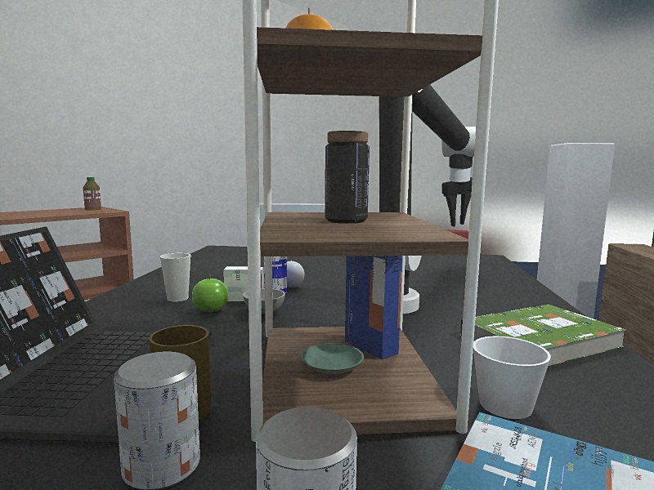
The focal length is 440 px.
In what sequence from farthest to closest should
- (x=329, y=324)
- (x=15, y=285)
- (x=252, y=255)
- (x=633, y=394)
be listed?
(x=329, y=324)
(x=15, y=285)
(x=633, y=394)
(x=252, y=255)

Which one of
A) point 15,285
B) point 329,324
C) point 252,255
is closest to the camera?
point 252,255

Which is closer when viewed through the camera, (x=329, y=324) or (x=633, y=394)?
(x=633, y=394)

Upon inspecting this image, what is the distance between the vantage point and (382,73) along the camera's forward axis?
1.819 feet

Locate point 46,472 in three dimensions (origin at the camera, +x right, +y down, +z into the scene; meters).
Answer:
(-0.278, 0.226, 0.440)

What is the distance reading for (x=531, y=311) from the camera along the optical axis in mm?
852

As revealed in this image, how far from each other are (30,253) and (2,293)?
3.86 inches

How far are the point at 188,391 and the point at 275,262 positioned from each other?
0.607 m

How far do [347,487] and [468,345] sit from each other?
239 millimetres

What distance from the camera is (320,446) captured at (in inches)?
12.18

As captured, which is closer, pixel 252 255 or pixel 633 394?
pixel 252 255

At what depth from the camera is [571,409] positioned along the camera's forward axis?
56.6cm

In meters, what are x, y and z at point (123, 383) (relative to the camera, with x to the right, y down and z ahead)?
(-0.184, 0.125, 0.400)

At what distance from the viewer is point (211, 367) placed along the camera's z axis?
670mm

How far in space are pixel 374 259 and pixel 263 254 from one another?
241 mm

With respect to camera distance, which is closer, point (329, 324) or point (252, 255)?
point (252, 255)

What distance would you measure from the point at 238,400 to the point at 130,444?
18.4 cm

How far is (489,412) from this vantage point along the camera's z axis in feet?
1.824

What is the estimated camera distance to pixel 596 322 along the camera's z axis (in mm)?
797

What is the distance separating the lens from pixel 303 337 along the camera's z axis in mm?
753

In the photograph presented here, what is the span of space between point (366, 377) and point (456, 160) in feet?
2.791

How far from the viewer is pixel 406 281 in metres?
0.935

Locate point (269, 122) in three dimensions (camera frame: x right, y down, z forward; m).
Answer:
(-0.094, -0.201, 0.728)
